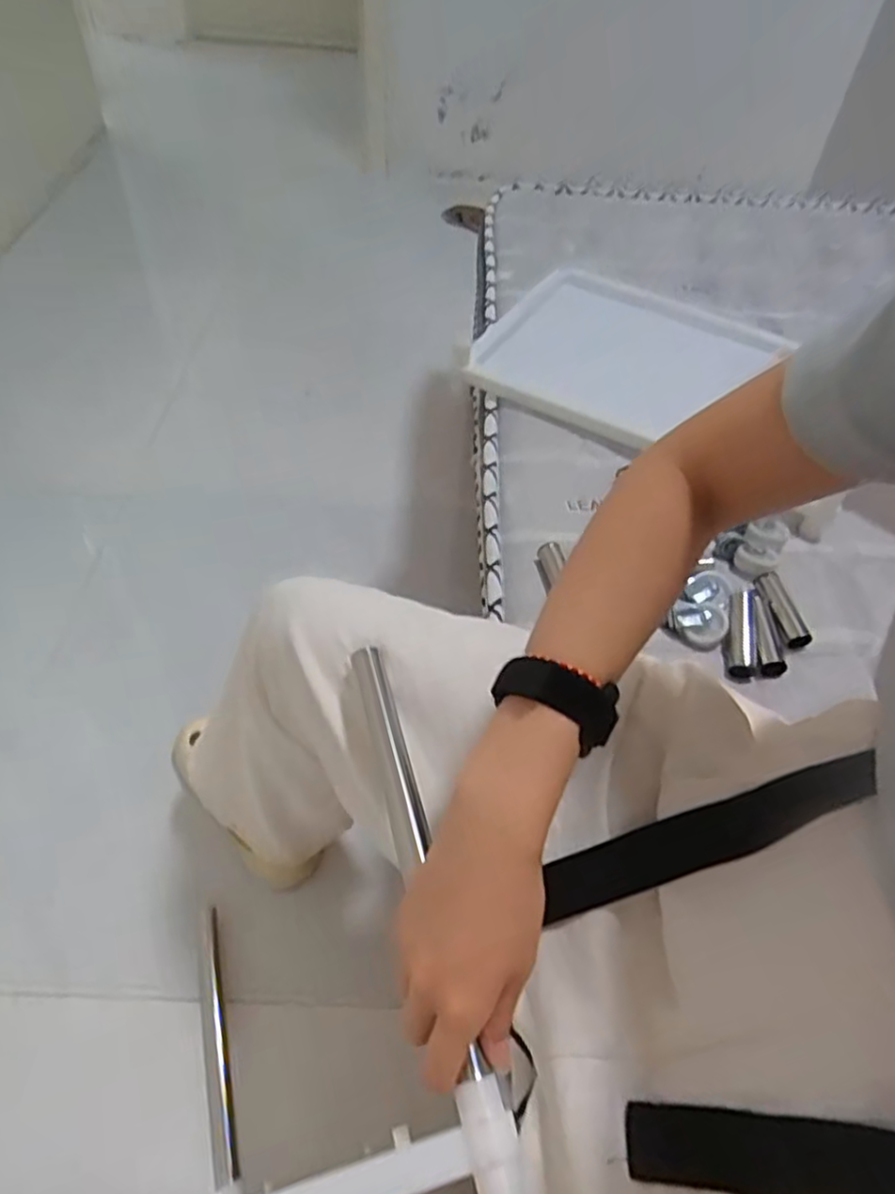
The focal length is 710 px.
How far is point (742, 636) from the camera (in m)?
0.608
